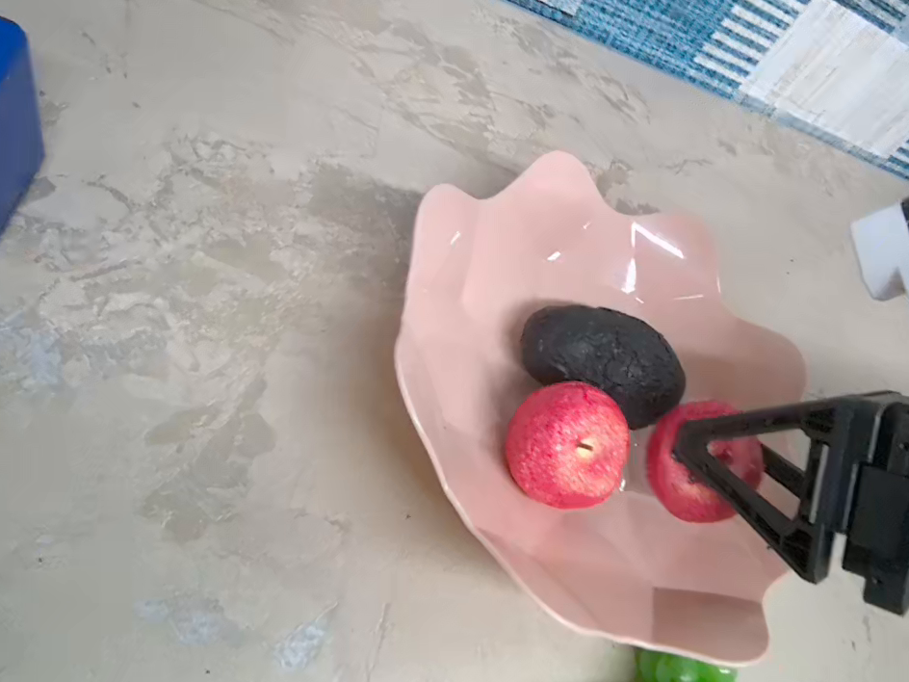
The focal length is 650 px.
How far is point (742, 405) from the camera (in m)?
0.387
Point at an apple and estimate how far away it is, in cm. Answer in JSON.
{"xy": [566, 437], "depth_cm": 28.8}
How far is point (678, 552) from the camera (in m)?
0.330
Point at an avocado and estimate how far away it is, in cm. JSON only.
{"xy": [592, 345], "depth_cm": 32.3}
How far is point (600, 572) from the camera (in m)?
0.299
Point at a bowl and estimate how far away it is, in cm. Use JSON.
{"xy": [643, 578], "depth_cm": 31.1}
